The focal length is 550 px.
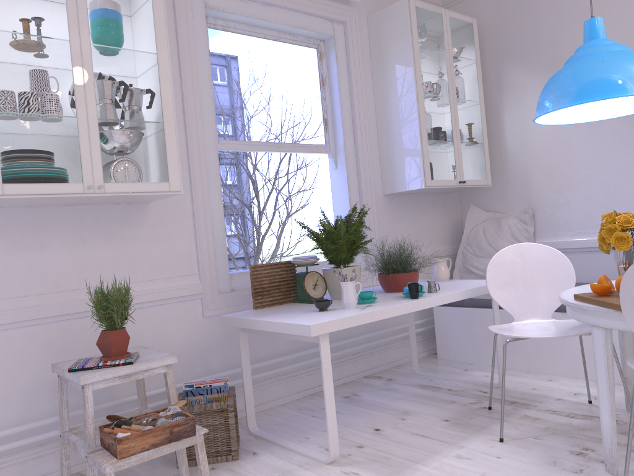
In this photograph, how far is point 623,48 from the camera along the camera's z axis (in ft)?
7.51

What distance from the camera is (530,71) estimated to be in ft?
13.4

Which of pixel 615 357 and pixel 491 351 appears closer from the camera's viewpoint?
pixel 615 357

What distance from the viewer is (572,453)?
223 cm

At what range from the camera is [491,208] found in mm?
4436

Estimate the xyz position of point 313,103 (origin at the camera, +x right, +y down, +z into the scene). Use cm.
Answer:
(-2, -95, 386)

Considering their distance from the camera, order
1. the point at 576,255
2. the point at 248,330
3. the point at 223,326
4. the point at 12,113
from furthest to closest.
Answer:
the point at 576,255 > the point at 223,326 > the point at 248,330 > the point at 12,113

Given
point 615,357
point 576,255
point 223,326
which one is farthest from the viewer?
point 576,255

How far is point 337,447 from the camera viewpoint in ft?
7.71

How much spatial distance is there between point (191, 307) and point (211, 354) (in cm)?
30

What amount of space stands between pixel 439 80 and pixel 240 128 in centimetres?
150

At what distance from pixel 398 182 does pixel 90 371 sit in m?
2.49

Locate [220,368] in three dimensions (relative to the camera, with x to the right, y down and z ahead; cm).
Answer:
(-54, 74, 311)

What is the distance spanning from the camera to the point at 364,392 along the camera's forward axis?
132 inches

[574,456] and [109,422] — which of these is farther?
[109,422]

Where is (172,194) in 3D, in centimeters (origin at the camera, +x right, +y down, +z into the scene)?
(-69, -20, 260)

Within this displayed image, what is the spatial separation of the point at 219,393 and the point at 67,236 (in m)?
1.05

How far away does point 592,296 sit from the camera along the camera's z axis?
82.0 inches

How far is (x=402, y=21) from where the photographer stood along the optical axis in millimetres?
3790

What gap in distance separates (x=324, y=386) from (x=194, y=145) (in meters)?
1.54

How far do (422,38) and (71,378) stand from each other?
10.1ft

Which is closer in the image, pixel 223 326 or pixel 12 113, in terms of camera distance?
pixel 12 113

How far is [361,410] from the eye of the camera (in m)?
3.02
